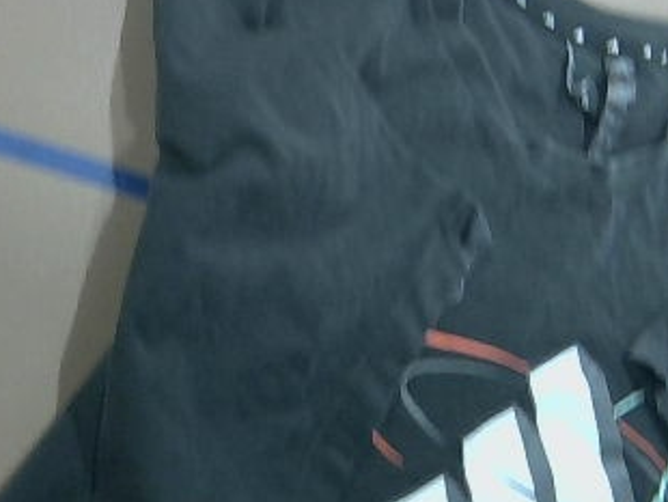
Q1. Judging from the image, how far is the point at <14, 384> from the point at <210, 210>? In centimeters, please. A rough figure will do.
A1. Roughly 10 cm.

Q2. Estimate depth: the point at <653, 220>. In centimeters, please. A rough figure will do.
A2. Roughly 53 cm.

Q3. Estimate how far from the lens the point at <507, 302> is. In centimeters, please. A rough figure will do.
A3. Roughly 46 cm.

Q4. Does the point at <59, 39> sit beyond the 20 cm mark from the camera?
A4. Yes.

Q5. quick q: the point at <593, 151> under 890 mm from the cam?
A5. Yes.

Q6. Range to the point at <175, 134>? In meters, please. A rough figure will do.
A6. Roughly 0.37 m.

